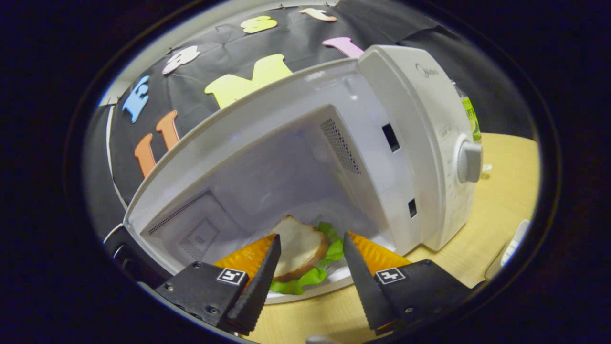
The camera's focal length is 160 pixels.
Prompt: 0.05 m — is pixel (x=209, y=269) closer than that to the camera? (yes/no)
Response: No

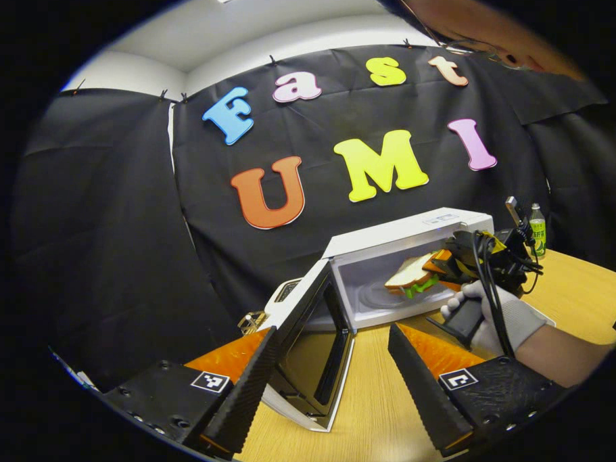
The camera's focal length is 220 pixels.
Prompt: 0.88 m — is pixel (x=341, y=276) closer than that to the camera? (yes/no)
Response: Yes

